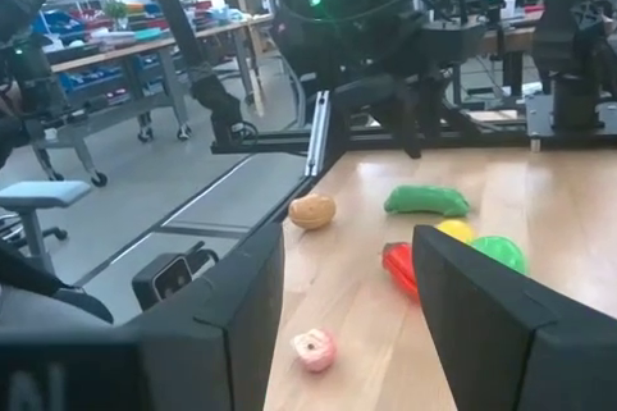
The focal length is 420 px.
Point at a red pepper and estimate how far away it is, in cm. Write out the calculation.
Position in the image: (398, 265)
Edge pixels: (395, 243), (402, 290)
Apparent span = √((402 − 395)² + (290 − 243)²) = 48 px
True span ≈ 4.3 cm
Depth = focal length × true span / apparent span = 420 × 4.3 / 48 = 37.6 cm
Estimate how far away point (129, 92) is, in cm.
436.3
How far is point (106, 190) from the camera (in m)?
3.476
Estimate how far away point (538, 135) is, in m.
0.579
